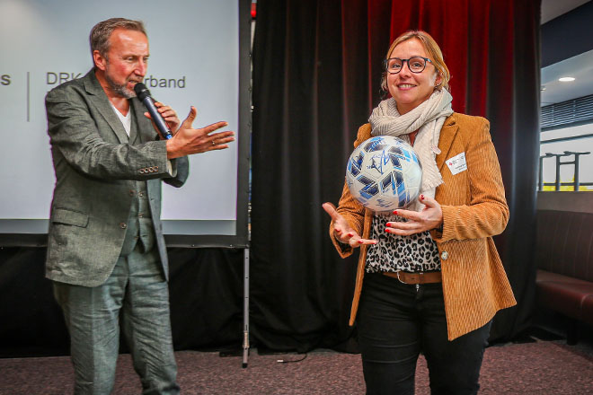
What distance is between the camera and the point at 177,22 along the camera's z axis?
8.93 ft

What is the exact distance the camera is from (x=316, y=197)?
3109 millimetres

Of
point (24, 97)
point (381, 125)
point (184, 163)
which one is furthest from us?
point (24, 97)

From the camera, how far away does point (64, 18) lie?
2.66 meters

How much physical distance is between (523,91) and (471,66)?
461 millimetres

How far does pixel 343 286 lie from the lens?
314 centimetres

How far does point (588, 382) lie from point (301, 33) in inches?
108

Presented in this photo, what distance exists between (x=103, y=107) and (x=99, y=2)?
1459 millimetres

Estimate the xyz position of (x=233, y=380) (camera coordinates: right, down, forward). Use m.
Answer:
(-0.37, 1.06, 2.65)

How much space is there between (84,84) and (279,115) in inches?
65.5

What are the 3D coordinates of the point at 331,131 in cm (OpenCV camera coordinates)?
(24, -46, 317)

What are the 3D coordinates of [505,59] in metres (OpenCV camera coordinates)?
(1.51, -1.00, 3.33)

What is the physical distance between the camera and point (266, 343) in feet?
10.2

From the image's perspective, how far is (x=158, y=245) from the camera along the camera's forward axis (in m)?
1.67

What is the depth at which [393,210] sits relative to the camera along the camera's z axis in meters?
1.30

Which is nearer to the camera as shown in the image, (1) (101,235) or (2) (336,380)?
(1) (101,235)

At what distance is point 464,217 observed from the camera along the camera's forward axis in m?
1.23

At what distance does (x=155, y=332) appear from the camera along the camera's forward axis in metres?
1.67

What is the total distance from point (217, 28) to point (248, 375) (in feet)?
6.84

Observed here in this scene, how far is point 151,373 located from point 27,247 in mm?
1647

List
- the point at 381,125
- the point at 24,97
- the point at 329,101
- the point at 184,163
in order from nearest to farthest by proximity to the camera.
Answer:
the point at 381,125, the point at 184,163, the point at 24,97, the point at 329,101

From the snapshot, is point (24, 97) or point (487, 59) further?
point (487, 59)

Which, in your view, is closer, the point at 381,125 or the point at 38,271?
the point at 381,125
